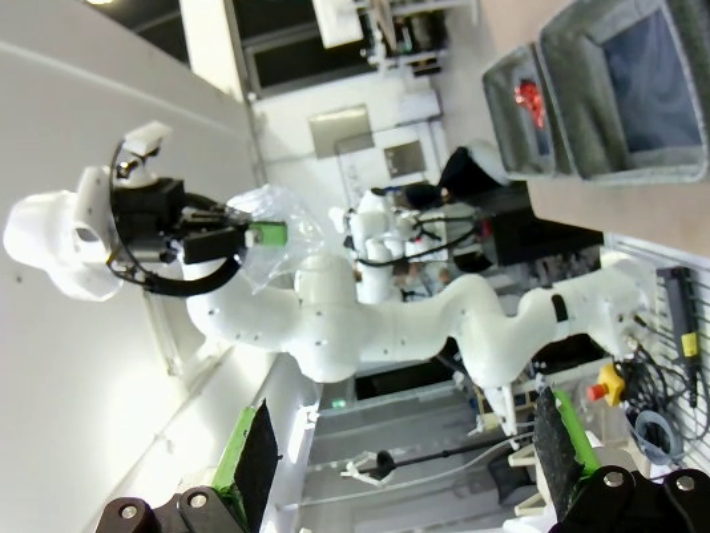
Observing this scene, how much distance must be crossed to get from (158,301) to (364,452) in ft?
9.224

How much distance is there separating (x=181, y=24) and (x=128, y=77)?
269.3cm

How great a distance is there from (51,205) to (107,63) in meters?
2.959

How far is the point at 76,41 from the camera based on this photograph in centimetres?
240.0

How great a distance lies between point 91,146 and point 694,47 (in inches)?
113.85

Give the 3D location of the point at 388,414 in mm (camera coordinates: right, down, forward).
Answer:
(382, 1699, 5449)

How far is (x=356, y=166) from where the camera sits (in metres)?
6.608

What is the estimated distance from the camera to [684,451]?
29.99 inches

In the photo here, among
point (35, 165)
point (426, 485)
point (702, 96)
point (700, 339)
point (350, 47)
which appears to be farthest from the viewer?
point (350, 47)

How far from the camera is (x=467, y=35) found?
14.169 feet

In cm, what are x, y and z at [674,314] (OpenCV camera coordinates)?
(54.8, 7.9, 71.1)

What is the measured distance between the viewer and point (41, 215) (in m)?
0.460

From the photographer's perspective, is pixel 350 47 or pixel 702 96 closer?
pixel 702 96

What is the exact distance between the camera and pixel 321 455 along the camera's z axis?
16.042ft

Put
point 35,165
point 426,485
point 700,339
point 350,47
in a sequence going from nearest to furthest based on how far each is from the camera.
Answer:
point 700,339, point 35,165, point 426,485, point 350,47

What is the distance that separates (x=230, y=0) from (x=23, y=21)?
513.1cm

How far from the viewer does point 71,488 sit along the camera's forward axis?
64.87 inches

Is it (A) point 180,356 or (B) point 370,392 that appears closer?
(A) point 180,356

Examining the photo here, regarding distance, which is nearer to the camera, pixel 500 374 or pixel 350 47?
pixel 500 374

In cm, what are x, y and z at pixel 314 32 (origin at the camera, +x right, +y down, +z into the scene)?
(-60.5, -334.8, 643.7)

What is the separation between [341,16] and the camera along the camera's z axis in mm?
5600

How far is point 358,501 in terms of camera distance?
3.906m

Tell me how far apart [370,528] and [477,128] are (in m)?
4.048
